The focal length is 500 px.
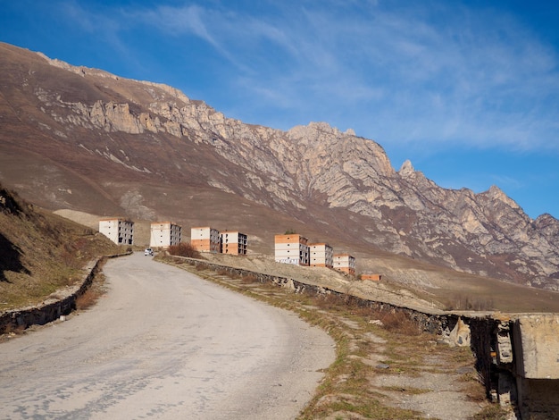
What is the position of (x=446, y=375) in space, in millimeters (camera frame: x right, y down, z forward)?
(3093, 3077, 9312)

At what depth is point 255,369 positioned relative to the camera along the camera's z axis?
10773 millimetres

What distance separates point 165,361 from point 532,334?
7749 millimetres

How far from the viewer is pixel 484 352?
7.82m

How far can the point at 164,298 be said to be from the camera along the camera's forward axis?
24.2 m

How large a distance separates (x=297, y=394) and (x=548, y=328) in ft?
14.6

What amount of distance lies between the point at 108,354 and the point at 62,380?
269 cm

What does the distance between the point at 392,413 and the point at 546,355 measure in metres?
2.31

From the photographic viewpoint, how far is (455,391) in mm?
8203

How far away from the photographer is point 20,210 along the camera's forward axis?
34500 millimetres

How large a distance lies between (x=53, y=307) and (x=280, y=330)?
26.4ft

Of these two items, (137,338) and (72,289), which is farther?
(72,289)

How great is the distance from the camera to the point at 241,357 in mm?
11891

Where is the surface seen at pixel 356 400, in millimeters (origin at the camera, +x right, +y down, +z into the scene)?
(1193, 2945, 7746)

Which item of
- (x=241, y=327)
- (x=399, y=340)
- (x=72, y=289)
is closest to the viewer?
(x=399, y=340)

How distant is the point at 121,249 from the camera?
71750mm

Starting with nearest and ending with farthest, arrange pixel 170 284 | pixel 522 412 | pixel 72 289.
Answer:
1. pixel 522 412
2. pixel 72 289
3. pixel 170 284

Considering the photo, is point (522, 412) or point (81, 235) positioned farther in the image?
point (81, 235)

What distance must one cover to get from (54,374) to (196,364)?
287 cm

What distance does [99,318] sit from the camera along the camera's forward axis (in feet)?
58.8

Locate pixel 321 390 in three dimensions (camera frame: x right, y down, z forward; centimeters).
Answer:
(74, 315, 877)

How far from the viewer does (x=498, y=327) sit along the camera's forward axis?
6883 mm

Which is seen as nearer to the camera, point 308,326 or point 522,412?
point 522,412
